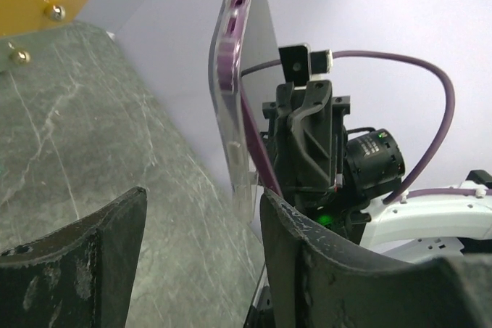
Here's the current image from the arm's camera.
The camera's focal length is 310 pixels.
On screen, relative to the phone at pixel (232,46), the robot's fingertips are lower.
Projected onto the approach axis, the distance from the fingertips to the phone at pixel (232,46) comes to 1.4cm.
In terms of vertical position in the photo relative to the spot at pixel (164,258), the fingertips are further up.
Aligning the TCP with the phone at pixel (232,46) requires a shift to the right.
